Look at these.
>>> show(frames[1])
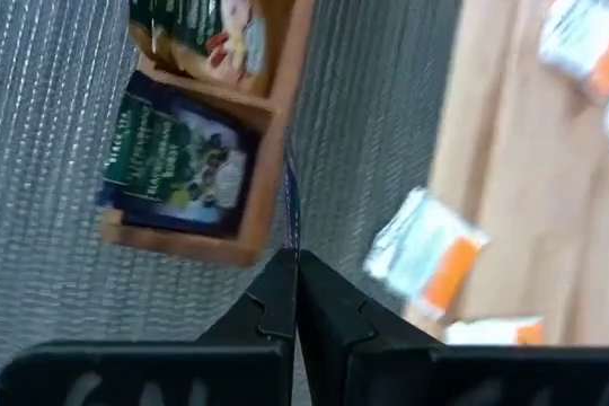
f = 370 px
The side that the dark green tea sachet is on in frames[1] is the left.
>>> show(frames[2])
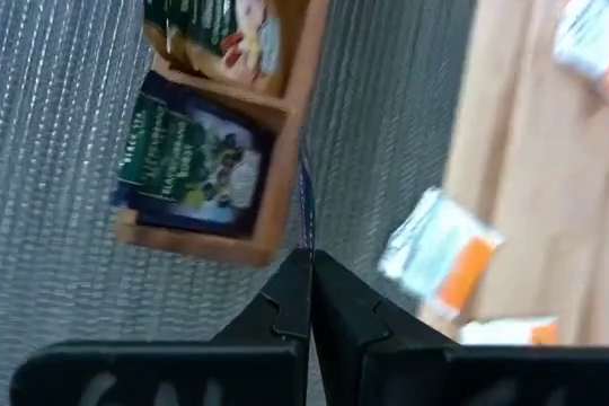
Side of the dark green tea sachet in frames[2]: left.
